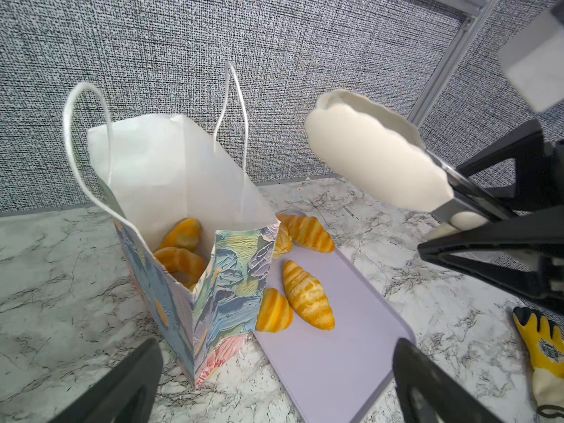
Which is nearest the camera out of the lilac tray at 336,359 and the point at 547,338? the lilac tray at 336,359
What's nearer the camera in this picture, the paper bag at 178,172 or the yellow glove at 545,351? the paper bag
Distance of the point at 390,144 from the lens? around 12.2 cm
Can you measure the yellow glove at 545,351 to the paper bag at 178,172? around 76.5 cm
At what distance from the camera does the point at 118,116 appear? around 45.3 cm
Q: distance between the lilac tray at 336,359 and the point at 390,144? around 38.7 cm
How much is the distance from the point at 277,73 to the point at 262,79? around 4.0 cm
